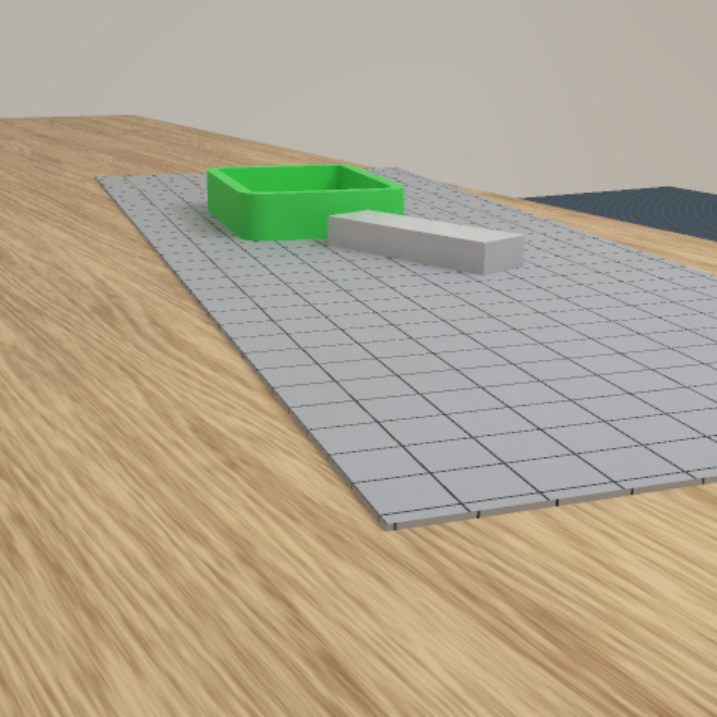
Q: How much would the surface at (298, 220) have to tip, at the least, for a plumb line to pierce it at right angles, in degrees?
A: 90
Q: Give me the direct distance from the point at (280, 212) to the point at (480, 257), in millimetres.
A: 135
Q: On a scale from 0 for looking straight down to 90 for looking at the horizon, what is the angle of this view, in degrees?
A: 74
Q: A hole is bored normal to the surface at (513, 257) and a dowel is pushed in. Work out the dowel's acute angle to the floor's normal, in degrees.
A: 90
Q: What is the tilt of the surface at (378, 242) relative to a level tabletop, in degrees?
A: 90
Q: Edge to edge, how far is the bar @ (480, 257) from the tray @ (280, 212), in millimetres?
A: 6
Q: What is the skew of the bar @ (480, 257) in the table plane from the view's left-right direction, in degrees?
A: 46
